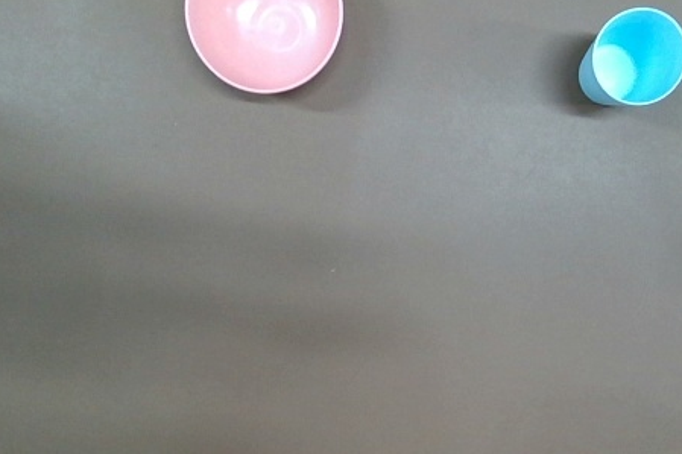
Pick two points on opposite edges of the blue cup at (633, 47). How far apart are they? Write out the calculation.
Physical size ≈ 8.4 cm
Edges: (633, 8), (633, 105)
Size in the image = 105 - 8 = 97 px
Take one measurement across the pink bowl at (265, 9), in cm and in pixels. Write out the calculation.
Physical size ≈ 13.5 cm
Edges: (186, 10), (342, 10)
Size in the image = 342 - 186 = 156 px
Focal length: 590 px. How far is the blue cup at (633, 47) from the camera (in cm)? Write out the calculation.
Depth = focal length · physical size / size in the image = 590 · 8.4 / 97 = 51.1 cm
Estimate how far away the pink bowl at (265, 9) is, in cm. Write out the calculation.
Depth = focal length · physical size / size in the image = 590 · 13.5 / 156 = 51.1 cm
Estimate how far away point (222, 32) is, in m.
0.528
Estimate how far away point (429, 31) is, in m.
0.547
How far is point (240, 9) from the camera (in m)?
0.533
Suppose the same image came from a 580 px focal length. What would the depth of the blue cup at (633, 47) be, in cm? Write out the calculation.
Depth = focal length · physical size / size in the image = 580 · 8.4 / 97 = 50.2 cm
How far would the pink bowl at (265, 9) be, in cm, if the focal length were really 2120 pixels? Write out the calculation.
Depth = focal length · physical size / size in the image = 2120 · 13.5 / 156 = 183.5 cm
